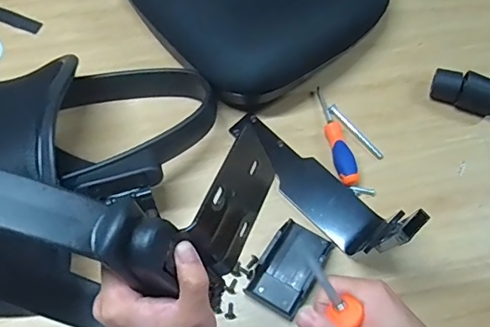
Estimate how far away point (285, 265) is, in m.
0.65
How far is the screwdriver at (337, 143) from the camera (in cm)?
74.3
